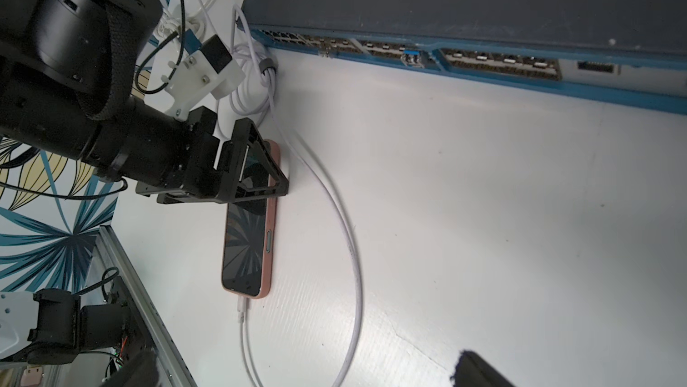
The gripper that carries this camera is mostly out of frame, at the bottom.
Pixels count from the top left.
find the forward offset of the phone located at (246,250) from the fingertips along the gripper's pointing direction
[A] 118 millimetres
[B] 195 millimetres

B

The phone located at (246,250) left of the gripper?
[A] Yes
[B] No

A

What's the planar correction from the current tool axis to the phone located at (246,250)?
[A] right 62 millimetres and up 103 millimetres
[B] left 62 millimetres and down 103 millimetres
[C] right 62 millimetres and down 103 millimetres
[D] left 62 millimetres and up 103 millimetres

B

